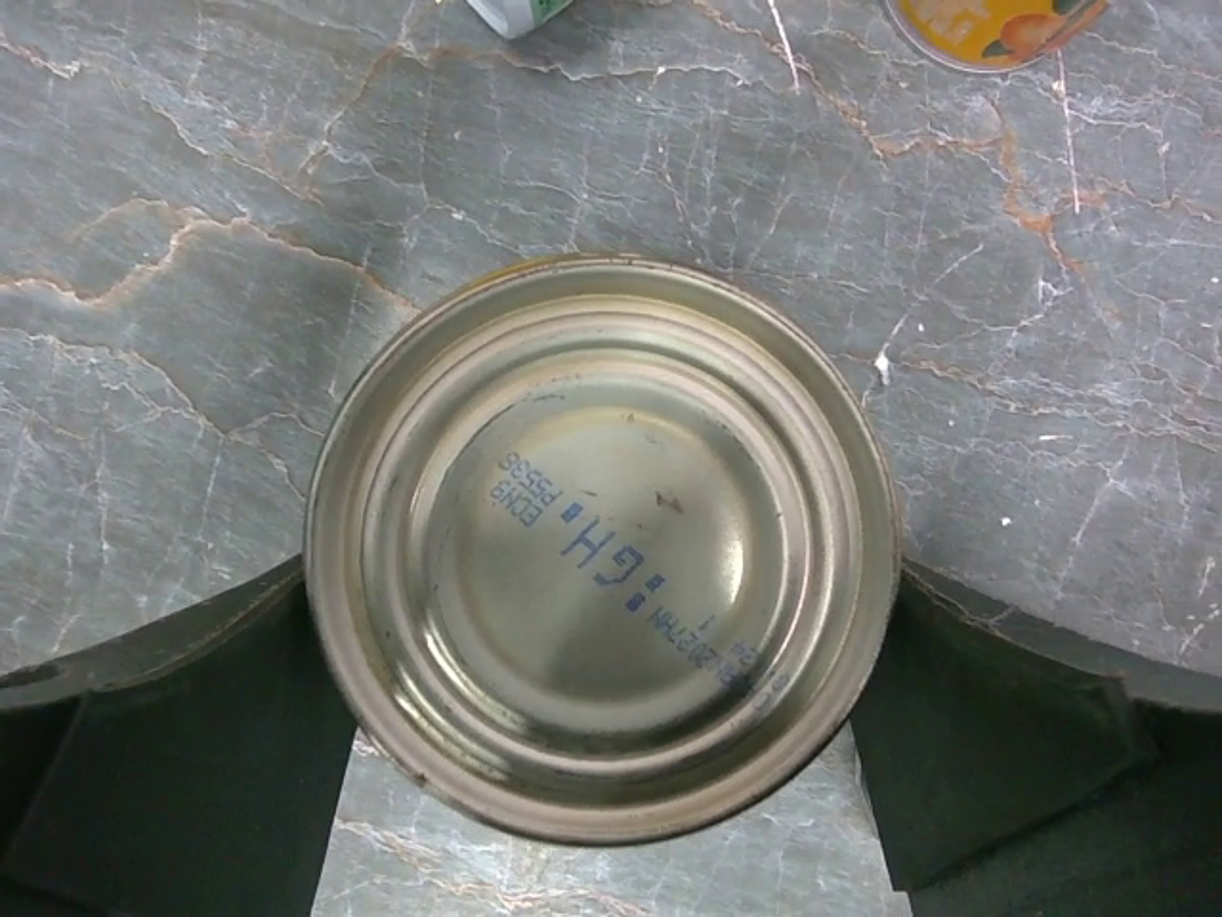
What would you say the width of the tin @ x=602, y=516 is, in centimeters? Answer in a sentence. The true width of the tin @ x=602, y=516 is 8.1 cm.
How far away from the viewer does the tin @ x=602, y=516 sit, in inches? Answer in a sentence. The tin @ x=602, y=516 lies at roughly 4.1 in from the camera.
